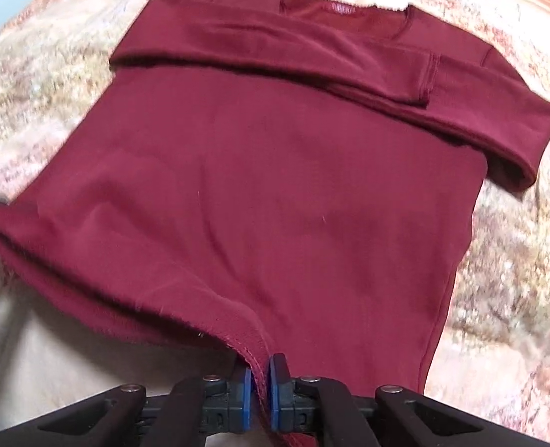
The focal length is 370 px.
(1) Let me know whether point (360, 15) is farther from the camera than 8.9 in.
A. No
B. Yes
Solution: B
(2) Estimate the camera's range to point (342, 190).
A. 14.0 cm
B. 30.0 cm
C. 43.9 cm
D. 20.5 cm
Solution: B
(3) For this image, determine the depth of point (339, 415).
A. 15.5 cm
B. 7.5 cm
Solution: B
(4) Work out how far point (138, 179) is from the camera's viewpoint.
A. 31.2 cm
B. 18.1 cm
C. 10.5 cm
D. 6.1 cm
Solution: A
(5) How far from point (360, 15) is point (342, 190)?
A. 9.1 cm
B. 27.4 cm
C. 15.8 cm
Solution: B
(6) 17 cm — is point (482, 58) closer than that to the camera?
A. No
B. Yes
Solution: A
